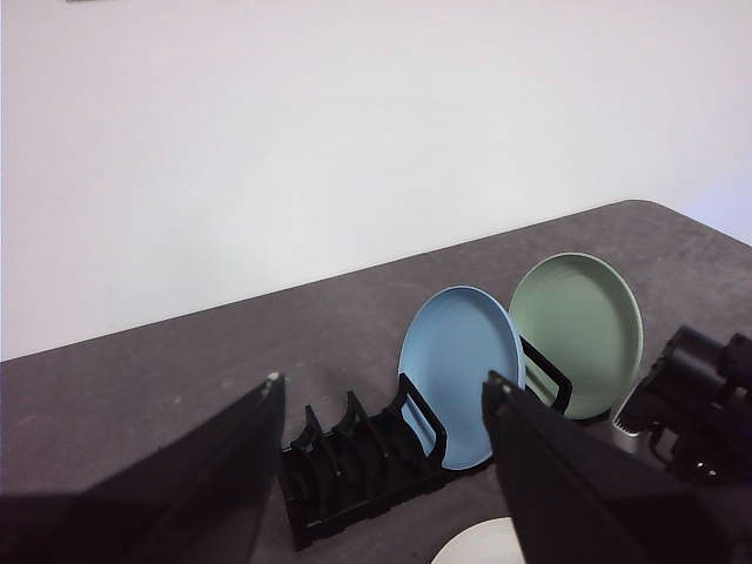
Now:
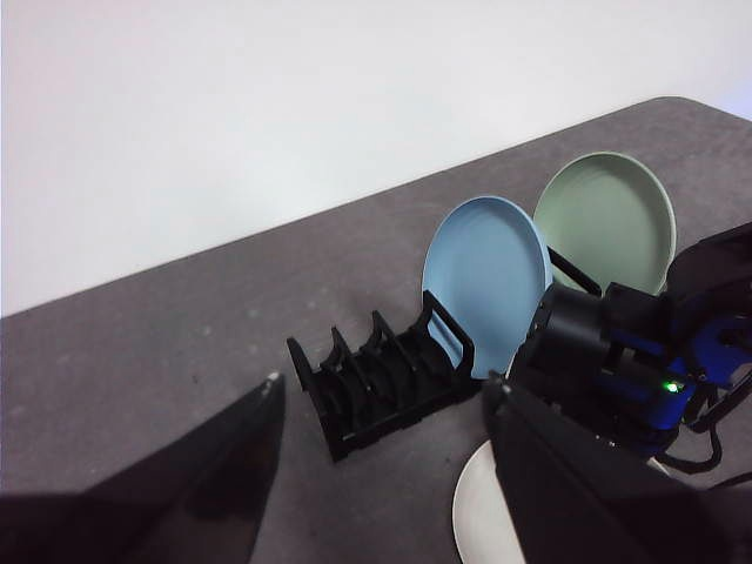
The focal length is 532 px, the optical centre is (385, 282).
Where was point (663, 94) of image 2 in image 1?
[633, 197]
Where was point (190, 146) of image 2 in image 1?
[182, 215]
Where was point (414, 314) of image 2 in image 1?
[388, 396]
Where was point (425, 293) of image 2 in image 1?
[402, 375]
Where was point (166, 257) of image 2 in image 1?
[144, 321]
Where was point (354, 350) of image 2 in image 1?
[326, 430]
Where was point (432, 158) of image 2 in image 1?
[416, 241]
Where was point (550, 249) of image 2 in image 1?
[523, 340]
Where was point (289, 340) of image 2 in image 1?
hidden
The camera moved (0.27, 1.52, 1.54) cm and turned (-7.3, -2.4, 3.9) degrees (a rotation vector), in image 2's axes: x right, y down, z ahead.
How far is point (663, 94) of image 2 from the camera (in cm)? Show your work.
Match in image 1: (633, 197)
Lens distortion: small
With the camera's turn undone = (633, 197) rotated by (7.3, 2.4, -3.9) degrees = (660, 104)
Parallax in y = 104 - 94 = 10 px
Pixels from centre = 104 - 282 = -178 px
Depth = (focal length * move down - pixels from centre * move ahead) / parallax = (532 * 1.52 - (-178) * 1.54) / 10 = (808.64 - (-274.12)) / 10 = 1082.76 / 10 = 108.3 cm
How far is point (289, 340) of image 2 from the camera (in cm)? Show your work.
Match in image 1: hidden, so can't triangulate
Depth: about 58.6 cm
